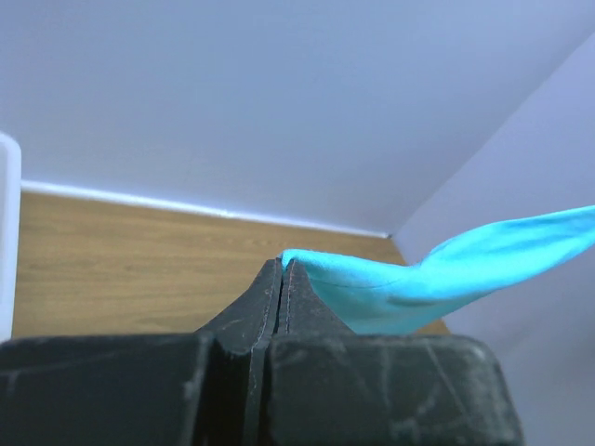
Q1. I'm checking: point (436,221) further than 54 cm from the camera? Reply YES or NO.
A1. YES

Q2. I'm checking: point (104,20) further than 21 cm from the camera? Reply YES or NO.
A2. YES

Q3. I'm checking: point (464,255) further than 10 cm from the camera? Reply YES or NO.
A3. YES

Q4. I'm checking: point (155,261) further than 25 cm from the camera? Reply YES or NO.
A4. YES

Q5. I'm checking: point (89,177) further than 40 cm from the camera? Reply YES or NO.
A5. YES

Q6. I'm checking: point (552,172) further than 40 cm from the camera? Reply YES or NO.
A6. YES

